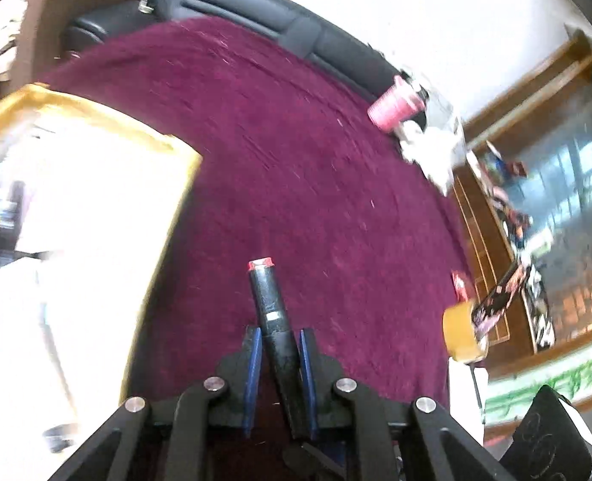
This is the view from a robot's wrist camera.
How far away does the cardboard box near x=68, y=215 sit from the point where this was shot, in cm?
The cardboard box near x=68, y=215 sits about 11.5 centimeters away.
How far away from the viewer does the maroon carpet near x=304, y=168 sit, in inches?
Somewhere near 12.8 inches.
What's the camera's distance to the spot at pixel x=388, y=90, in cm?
Roughly 137.6 centimeters.
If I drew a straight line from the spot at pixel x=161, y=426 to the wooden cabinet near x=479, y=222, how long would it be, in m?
Looks like 1.386 meters.
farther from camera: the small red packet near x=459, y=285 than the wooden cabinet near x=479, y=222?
No
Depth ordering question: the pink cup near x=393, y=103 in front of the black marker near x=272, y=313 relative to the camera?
No
